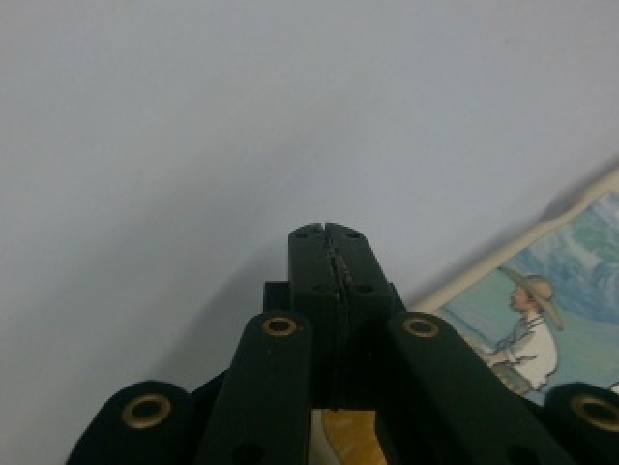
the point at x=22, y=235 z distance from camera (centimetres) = 12.7
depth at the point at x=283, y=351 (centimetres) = 6.5
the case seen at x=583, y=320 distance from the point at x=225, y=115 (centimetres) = 13.2
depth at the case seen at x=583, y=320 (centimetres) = 12.6
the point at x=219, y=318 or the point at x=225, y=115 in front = point at x=219, y=318
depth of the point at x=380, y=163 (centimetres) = 14.5
